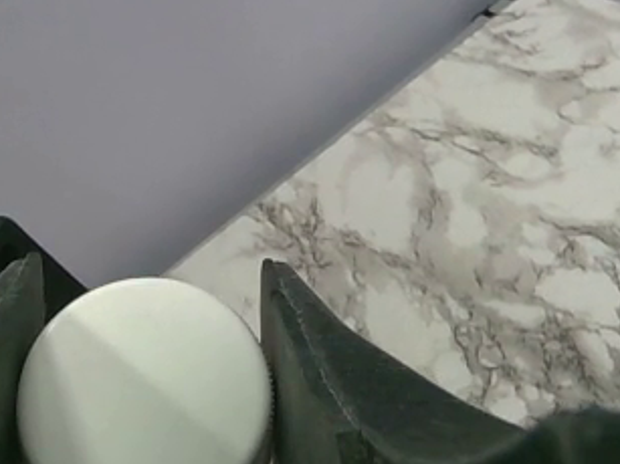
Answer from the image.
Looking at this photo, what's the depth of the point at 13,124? About 59.1 cm.
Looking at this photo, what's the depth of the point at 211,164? About 72.6 cm.
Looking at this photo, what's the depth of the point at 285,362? About 11.3 cm.
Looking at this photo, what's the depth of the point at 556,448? About 4.2 cm.
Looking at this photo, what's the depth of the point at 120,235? About 70.5 cm.
